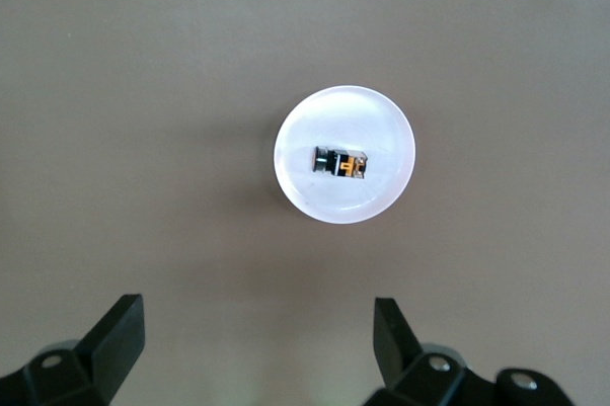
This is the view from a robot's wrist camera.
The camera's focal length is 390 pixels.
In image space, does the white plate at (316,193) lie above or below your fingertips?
The white plate at (316,193) appears above the fingertips in the photo.
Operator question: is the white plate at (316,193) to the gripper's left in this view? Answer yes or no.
No
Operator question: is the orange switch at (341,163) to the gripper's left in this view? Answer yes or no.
No
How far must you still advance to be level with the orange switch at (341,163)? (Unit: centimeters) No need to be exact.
Looks like 34 cm.
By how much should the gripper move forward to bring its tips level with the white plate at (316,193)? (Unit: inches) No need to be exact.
Looks like 15 in.
